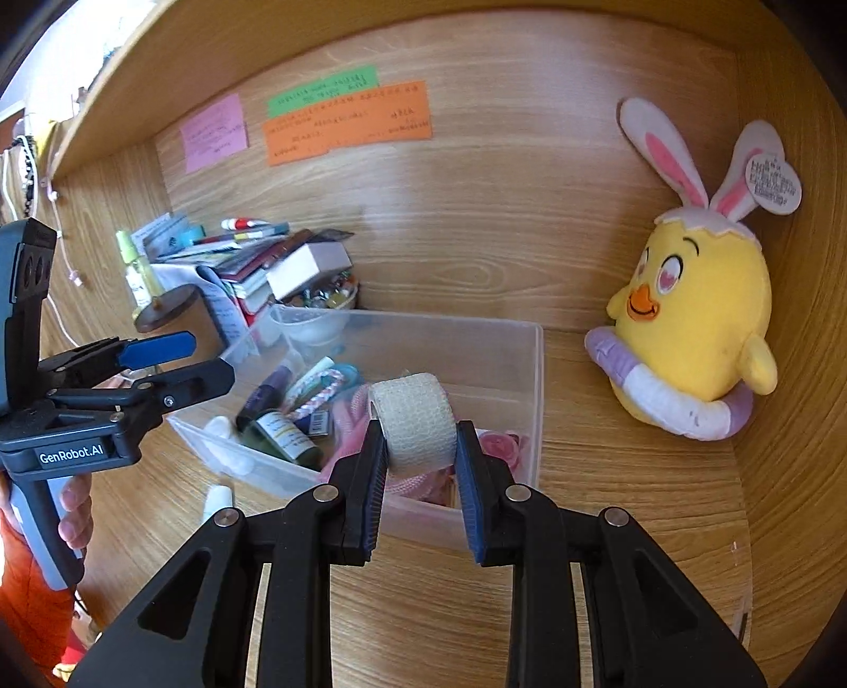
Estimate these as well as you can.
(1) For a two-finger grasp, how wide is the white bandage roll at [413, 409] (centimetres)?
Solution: It measures about 2.6 cm.
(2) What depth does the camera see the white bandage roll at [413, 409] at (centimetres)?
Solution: About 11.5 cm from the camera.
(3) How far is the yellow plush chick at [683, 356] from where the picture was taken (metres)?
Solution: I'd estimate 0.160 m.
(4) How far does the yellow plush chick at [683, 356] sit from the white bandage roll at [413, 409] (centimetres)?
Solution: Approximately 18.1 cm.
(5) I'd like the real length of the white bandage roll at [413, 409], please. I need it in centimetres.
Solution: That's around 3.7 cm.
